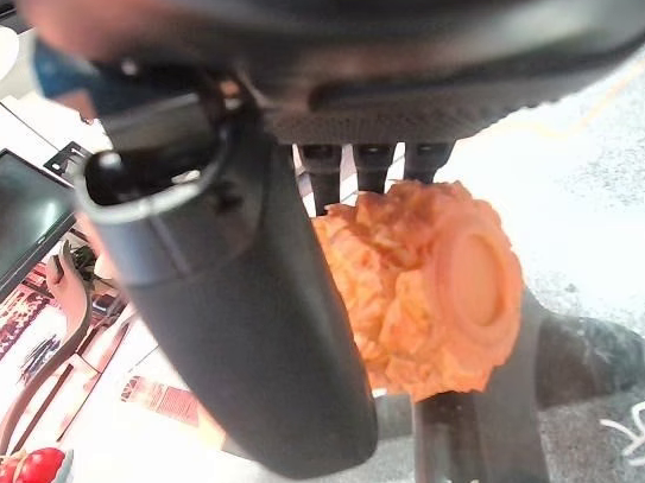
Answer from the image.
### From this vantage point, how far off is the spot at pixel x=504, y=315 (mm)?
107 mm or so.

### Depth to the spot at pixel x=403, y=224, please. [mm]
It's roughly 99 mm from the lens.

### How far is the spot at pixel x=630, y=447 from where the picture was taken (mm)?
99 mm.

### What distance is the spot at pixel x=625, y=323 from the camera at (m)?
It's 0.116 m away.

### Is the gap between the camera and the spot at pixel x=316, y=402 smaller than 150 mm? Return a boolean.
true

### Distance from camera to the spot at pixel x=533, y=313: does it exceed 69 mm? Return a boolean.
true

